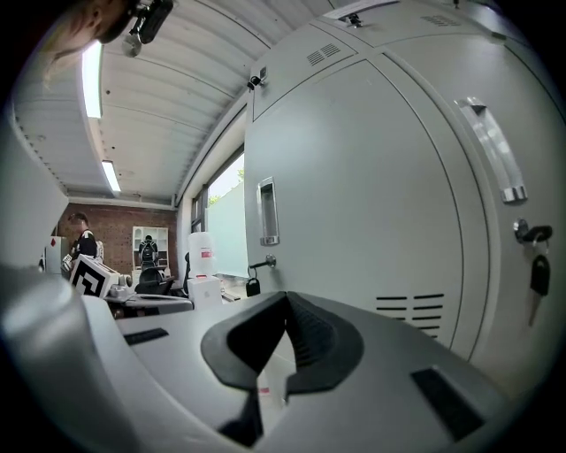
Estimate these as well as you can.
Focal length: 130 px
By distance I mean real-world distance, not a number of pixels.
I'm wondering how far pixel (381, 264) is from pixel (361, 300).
Somewhere around 0.042 metres.
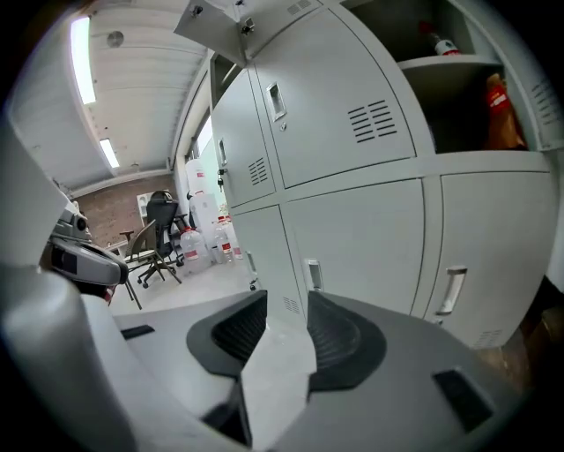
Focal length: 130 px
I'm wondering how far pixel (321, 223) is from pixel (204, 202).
Somewhere around 1.625 metres.
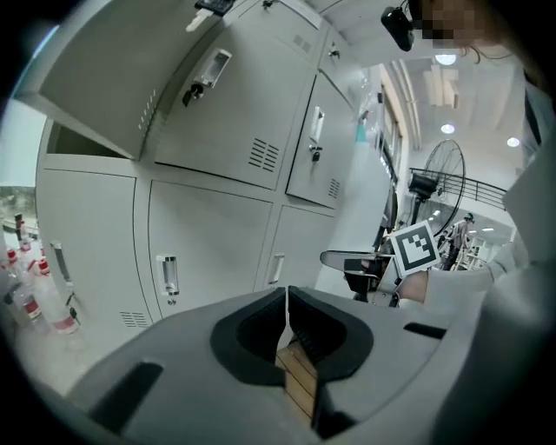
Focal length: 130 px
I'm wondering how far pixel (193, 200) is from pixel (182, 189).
Somewhere around 0.030 metres.
